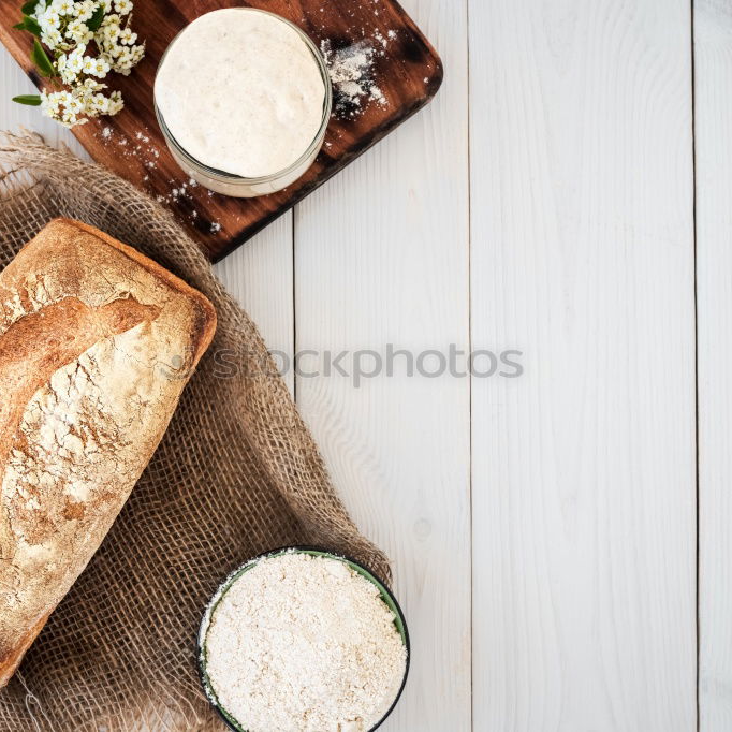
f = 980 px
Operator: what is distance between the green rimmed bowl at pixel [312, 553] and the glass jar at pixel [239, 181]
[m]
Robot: 0.203 metres
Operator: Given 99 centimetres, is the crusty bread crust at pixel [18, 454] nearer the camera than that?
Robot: yes
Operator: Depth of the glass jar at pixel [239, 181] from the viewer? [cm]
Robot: 51.1 centimetres
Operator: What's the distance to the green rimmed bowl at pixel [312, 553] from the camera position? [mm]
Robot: 534 millimetres
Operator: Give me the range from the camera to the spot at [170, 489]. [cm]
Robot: 56.7 centimetres
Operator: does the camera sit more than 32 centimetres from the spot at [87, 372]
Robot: yes
